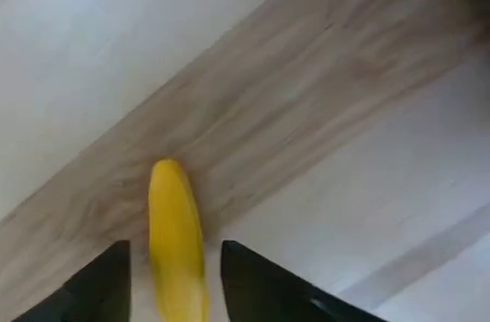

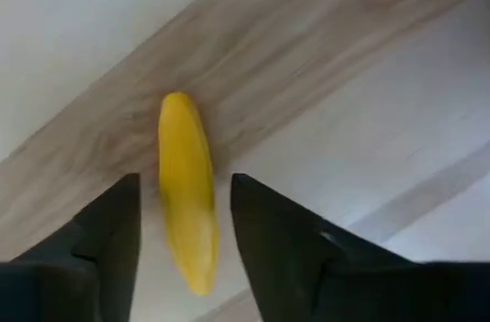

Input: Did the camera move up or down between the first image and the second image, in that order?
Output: down
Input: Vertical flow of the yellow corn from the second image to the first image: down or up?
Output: down
